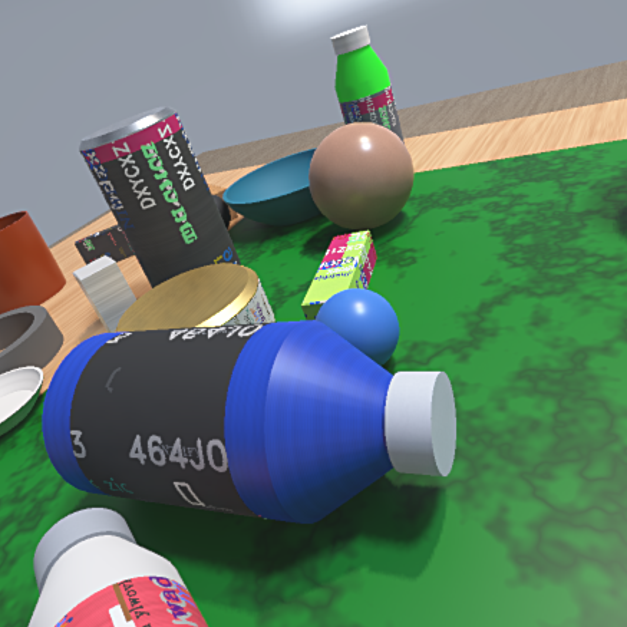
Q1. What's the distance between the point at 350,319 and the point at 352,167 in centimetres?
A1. 15

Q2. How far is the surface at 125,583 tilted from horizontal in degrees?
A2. 32

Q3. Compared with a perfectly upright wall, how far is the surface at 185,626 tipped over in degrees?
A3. 32

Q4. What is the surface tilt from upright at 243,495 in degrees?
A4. 1

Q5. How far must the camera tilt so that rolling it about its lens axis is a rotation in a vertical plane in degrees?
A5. 29

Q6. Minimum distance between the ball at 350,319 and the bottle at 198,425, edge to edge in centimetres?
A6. 2

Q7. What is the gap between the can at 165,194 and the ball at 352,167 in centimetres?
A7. 7

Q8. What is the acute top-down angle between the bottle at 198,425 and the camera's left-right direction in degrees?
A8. 21

